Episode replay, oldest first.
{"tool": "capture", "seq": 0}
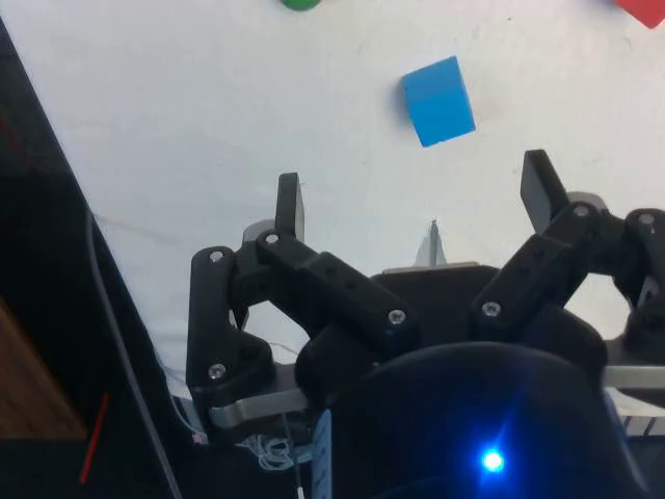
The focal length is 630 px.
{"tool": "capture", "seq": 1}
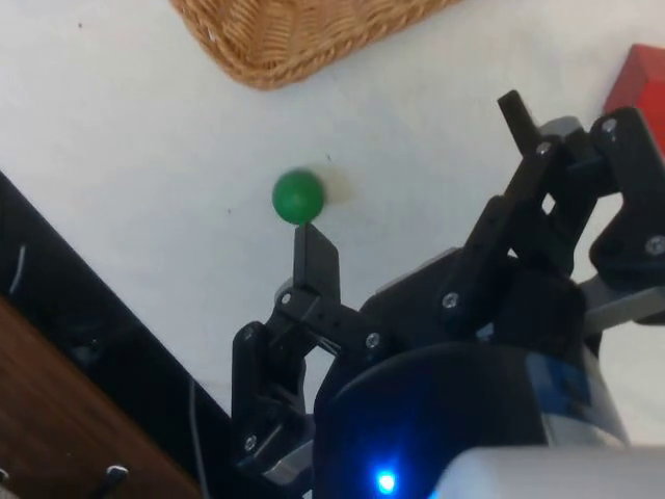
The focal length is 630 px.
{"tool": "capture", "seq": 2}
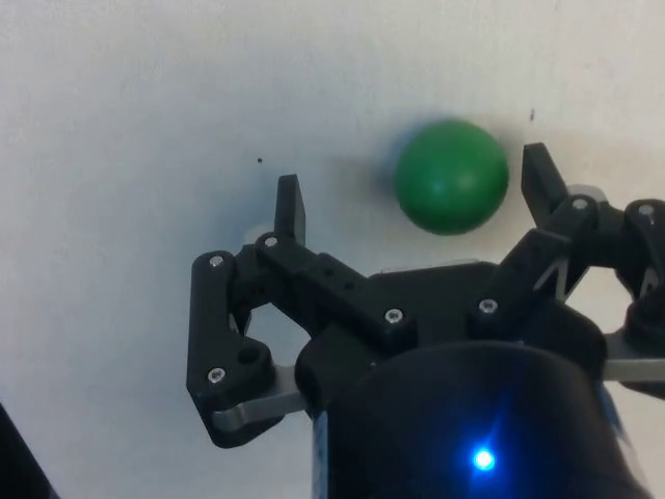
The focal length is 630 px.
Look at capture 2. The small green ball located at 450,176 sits 9.0 inches from the camera.
